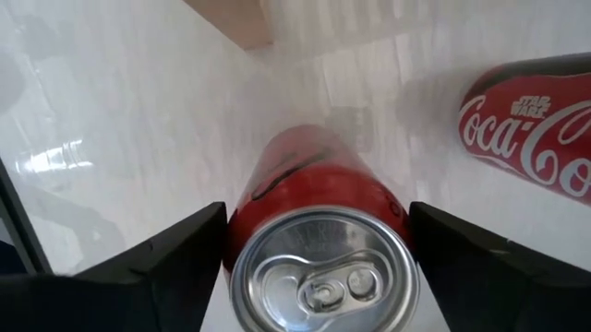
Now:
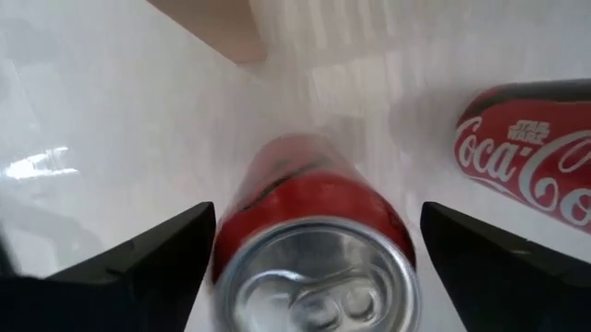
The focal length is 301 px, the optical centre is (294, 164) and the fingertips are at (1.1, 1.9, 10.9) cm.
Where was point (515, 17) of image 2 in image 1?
out of view
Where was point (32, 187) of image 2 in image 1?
[52, 180]
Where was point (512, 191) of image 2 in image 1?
[515, 166]
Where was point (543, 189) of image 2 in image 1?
[543, 162]
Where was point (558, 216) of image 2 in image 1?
[557, 188]
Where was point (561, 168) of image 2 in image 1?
[561, 140]
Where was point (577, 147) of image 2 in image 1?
[576, 118]
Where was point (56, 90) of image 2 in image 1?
[70, 84]
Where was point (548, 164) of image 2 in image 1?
[548, 137]
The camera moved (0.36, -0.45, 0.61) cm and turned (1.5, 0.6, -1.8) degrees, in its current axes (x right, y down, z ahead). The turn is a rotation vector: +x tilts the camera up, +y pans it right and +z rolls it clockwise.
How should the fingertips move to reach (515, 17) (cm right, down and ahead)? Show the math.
In image 1: out of view, so can't triangulate
Depth ≈ 17.9 cm
Right of the camera ≈ 13.4 cm
Down from the camera ≈ -8.9 cm
Offset = (right, down, depth) - fingertips = (13.4, -8.9, 17.9) - (1.1, 1.9, 10.9) = (12.3, -10.8, 7.0) cm
Between the fingers? no
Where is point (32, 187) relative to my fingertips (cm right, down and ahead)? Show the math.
In image 1: (52, 180)
Lens distortion: small
With the camera's turn undone = (52, 180) rotated by (-1.5, -0.6, 1.8) degrees = (46, 180)
Parallax in x = 46 - 32 = 14 px
Pixels from centre = 46 - 294 = -248 px
Depth = (focal length * move right - pixels from centre * move ahead) / parallax = (301 * 0.36 - (-248) * 0.61) / 14 = (108.36 - (-151.28)) / 14 = 259.64 / 14 = 18.5 cm
Right of the camera ≈ -16.3 cm
Down from the camera ≈ 1.4 cm
Offset = (right, down, depth) - fingertips = (-16.3, 1.4, 18.5) - (1.1, 1.9, 10.9) = (-17.4, -0.5, 7.6) cm
Between the fingers? no
